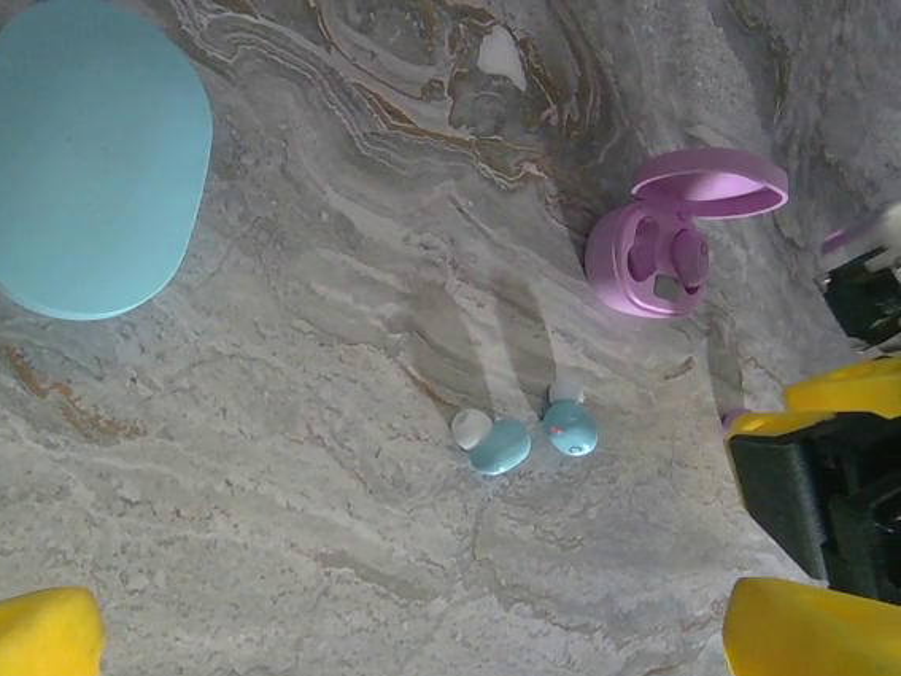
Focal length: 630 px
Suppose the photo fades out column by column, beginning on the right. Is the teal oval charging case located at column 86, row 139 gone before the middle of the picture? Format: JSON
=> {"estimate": "no"}
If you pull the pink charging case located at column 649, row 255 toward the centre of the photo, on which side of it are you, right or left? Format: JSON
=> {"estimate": "left"}
